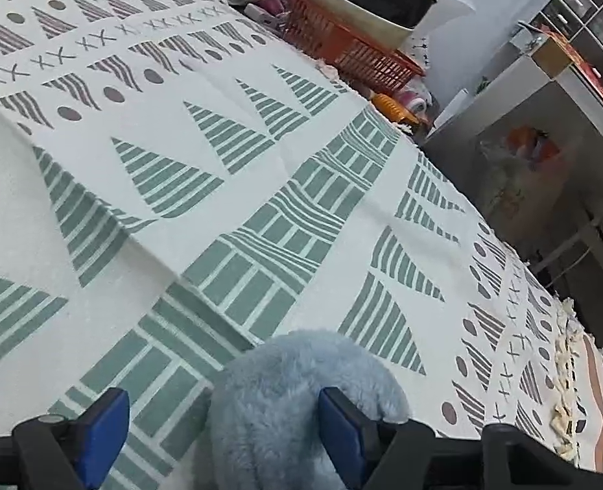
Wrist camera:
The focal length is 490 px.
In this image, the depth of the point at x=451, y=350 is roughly 33.5 cm.
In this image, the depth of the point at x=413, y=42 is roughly 91.6 cm.
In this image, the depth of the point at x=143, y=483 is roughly 16.2 cm.
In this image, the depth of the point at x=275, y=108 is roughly 41.9 cm.
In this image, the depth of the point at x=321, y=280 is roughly 28.4 cm.
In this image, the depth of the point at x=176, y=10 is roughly 45.2 cm.
